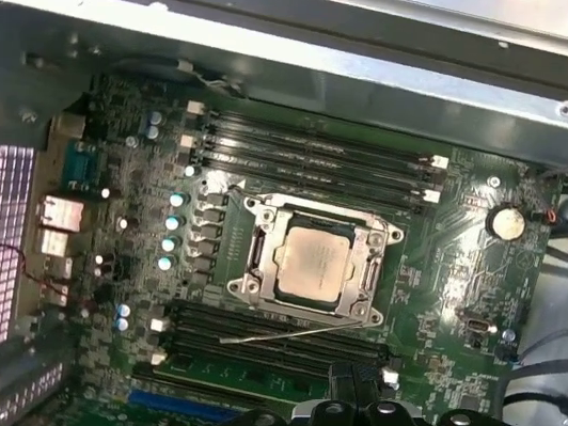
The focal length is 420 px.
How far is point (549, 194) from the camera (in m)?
0.27
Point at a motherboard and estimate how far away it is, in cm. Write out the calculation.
Position in the image: (219, 224)
Opposite edges: (32, 255), (519, 340)
Apparent span = √((519 − 32)² + (340 − 255)²) = 494 px
Real span ≈ 31.3 cm
Distance from the camera = focal length × real span / apparent span = 420 × 31.3 / 494 = 26.6 cm
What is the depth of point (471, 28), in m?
0.29
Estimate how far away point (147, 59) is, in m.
0.21
